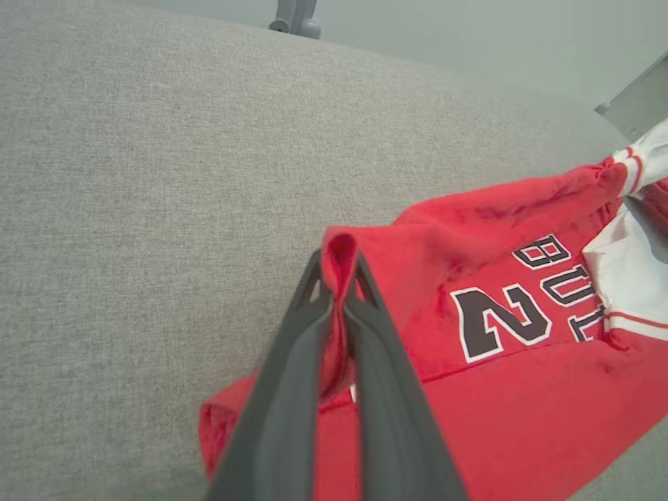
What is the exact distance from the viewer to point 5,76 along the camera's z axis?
0.178 m

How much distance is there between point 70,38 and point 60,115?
0.073 metres

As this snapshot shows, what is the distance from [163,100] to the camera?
0.209 meters

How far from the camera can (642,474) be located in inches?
8.65

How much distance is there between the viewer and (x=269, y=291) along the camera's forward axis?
6.91 inches

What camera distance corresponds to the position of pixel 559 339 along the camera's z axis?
232mm

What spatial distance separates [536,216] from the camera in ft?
0.890

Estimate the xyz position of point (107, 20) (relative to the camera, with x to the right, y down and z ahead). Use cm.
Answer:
(-16.2, -16.5, 22.9)

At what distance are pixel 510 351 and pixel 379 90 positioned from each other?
0.763 ft

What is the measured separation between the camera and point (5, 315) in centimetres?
13.0

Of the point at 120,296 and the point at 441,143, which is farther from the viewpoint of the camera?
the point at 441,143

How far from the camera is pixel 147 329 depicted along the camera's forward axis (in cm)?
14.7

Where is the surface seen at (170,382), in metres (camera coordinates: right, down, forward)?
(-0.069, 0.056, 0.143)

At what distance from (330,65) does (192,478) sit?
11.79 inches

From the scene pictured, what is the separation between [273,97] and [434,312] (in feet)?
0.613

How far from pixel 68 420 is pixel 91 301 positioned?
0.154 ft

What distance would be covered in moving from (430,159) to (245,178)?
6.04 inches

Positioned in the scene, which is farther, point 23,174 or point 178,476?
point 23,174

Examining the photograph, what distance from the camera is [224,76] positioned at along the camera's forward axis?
239 mm

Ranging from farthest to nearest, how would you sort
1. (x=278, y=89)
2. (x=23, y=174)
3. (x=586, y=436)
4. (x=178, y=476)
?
(x=278, y=89)
(x=586, y=436)
(x=23, y=174)
(x=178, y=476)

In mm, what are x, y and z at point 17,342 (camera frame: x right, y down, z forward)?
(-125, 36, 128)

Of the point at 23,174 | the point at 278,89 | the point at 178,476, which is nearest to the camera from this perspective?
the point at 178,476

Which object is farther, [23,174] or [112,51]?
[112,51]
